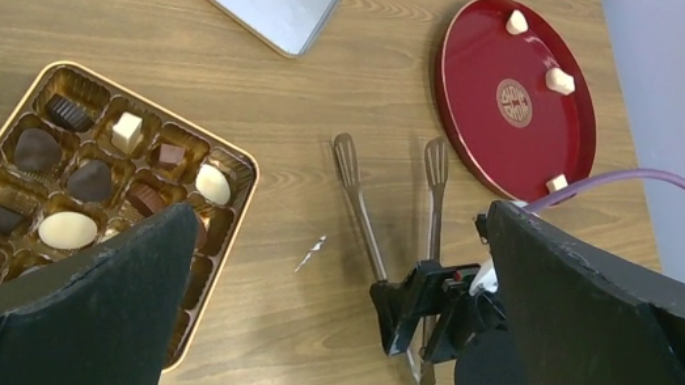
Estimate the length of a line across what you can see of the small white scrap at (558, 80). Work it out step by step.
Physical span ≈ 5.1 cm
Opposite edges: (546, 73), (574, 90)
Apparent span = √((574 - 546)² + (90 - 73)²) = 33 px
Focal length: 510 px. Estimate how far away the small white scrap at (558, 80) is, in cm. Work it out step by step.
Depth = focal length × physical span / apparent span = 510 × 5.1 / 33 = 78.8 cm
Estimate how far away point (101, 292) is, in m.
0.092
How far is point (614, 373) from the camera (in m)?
0.081
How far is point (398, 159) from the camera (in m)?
0.582
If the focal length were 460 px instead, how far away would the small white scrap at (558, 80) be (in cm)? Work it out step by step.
Depth = focal length × physical span / apparent span = 460 × 5.1 / 33 = 71.1 cm
